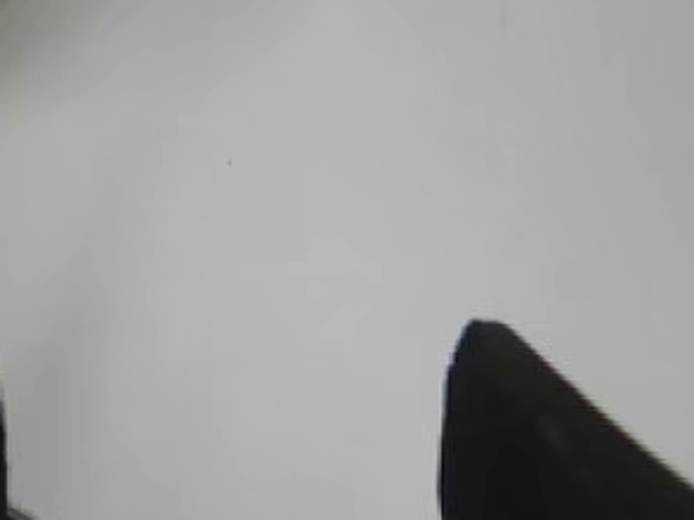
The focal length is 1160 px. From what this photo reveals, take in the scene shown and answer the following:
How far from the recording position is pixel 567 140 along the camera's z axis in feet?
1.249

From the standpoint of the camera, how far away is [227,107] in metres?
0.391

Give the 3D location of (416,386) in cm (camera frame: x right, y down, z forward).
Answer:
(2.0, 3.6, 34.1)

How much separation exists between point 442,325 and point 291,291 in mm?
47

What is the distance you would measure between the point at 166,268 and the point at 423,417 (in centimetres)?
9.2

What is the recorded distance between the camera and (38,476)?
0.330 m

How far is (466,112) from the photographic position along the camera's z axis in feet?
1.270

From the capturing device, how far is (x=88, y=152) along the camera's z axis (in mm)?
384

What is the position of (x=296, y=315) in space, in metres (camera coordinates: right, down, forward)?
(-0.015, 0.017, 0.353)

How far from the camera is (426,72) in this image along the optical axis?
0.396 meters

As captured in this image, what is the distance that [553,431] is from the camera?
3.83 inches

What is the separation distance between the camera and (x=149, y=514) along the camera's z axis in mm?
324

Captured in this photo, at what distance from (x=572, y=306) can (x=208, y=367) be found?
109mm

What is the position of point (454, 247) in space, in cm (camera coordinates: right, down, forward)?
(3.3, -0.4, 36.3)

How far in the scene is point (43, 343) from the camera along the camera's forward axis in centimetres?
35.0

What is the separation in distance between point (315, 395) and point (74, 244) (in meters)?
0.094

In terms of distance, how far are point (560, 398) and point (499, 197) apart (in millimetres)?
271

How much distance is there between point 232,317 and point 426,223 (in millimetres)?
68
